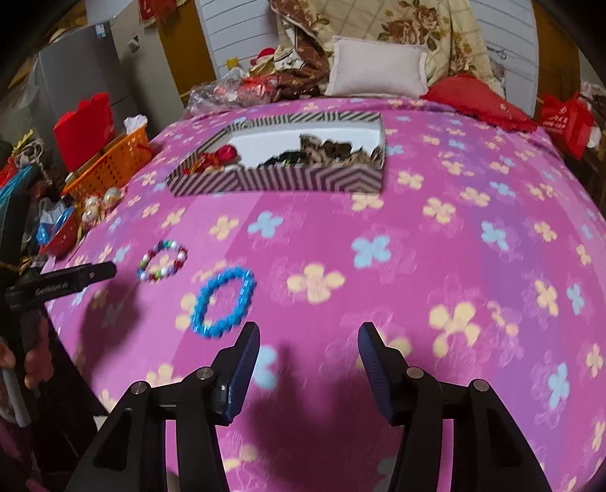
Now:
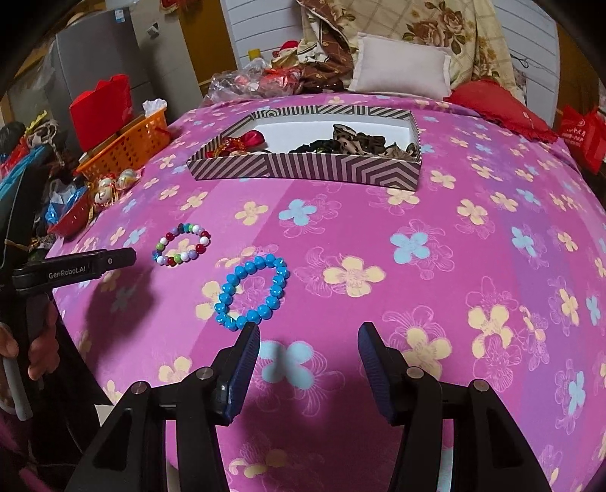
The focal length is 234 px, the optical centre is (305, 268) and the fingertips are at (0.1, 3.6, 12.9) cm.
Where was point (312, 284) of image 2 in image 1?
[276, 292]
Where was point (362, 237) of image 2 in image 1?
[325, 245]
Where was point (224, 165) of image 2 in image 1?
[199, 182]
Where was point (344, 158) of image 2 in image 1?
[308, 169]
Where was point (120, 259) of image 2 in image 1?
[101, 273]
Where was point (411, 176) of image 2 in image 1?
[374, 180]
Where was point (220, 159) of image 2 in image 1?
[195, 176]
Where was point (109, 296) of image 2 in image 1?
[100, 312]
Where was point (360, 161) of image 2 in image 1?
[324, 170]
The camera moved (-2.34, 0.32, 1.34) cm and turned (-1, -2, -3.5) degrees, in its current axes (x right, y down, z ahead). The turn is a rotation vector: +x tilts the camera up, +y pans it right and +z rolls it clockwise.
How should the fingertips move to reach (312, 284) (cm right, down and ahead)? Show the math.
Same point in image 1: (276, 292)
Lens distortion: small
Corrected for the turn = (276, 292) rotated by (1, 2, 3.5) degrees = (283, 286)
Shift in x = 283 - 312 = -29 px
Pixels from centre = 283 - 305 = -22 px
Depth = (focal length * move right - pixels from centre * move ahead) / shift = (234 * (-2.34) - (-22) * 1.34) / (-29) = (-547.56 - (-29.48)) / (-29) = -518.08 / (-29) = 17.9 cm
Right of the camera = (x - centre x) * depth / focal length = (312 - 305) * 17.9 / 234 = 0.5 cm
Down from the camera = (y - centre y) * depth / focal length = (284 - 268) * 17.9 / 234 = 1.2 cm
From the fingertips = (right, down, depth) - fingertips = (0.5, 1.2, 17.9) - (0.1, 3.6, 12.9) = (0.4, -2.4, 5.0) cm
If I closed now, would that point be between the fingertips? no
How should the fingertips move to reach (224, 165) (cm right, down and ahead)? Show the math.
Same point in image 1: (199, 182)
Lens distortion: too large to triangulate
Estimated depth ~ 28.7 cm
Right of the camera ~ -11.1 cm
Down from the camera ~ -14.3 cm
From the fingertips = (right, down, depth) - fingertips = (-11.1, -14.3, 28.7) - (0.1, 3.6, 12.9) = (-11.2, -17.9, 15.8) cm
If I closed now, would that point be between the fingertips? no
